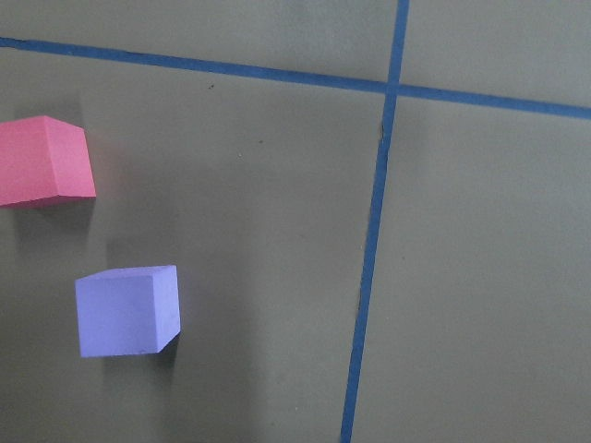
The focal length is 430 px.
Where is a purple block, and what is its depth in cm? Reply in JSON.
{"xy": [127, 305], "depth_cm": 32.2}
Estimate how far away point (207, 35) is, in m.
0.376
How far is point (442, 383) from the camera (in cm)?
38.4
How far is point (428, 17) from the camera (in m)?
0.374
